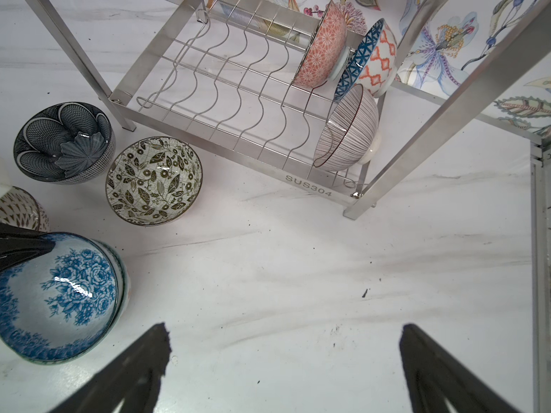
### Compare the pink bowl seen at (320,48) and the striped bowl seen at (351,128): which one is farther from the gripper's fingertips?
the pink bowl

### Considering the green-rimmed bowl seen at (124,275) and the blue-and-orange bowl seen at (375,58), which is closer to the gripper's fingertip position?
the green-rimmed bowl

